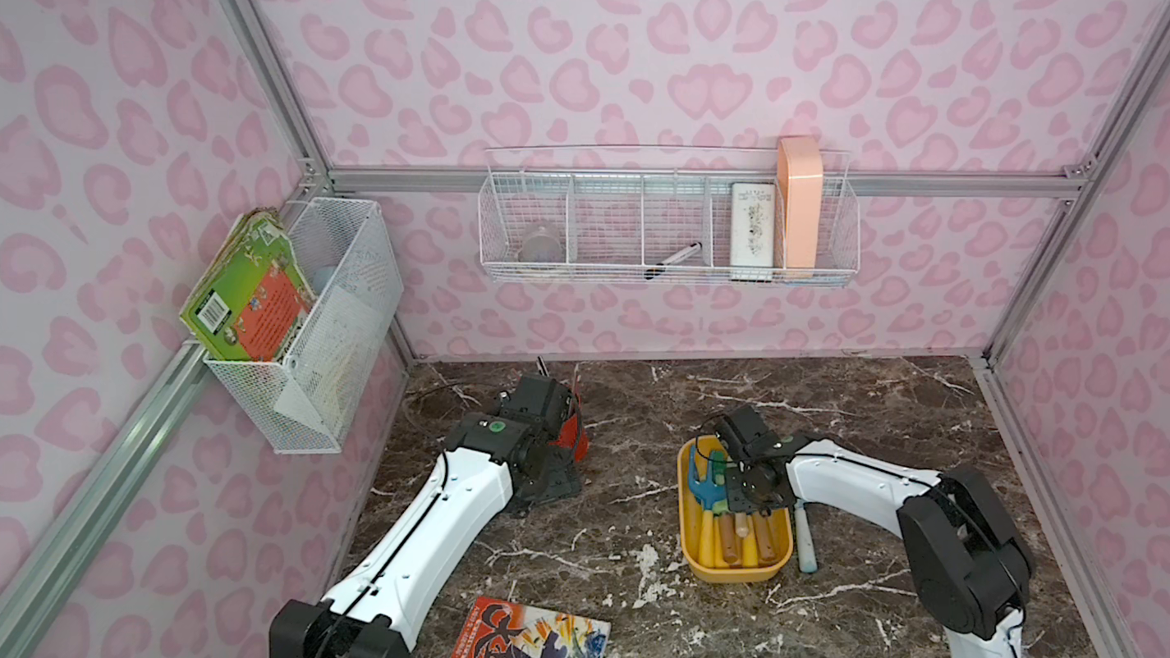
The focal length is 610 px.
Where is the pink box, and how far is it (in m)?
(800, 162), 0.831 m
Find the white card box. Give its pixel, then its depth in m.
(753, 203), 0.935 m
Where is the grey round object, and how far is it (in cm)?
(541, 248), 99.0 cm
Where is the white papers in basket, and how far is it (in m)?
(338, 342), 0.876 m
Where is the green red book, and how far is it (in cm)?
(251, 300), 73.5 cm
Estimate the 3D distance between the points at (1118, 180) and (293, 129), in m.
1.226
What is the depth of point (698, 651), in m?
0.867
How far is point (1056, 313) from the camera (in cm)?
109.4
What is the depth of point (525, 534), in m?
0.986
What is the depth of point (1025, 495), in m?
1.030
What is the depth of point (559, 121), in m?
0.923
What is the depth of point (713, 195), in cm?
96.8
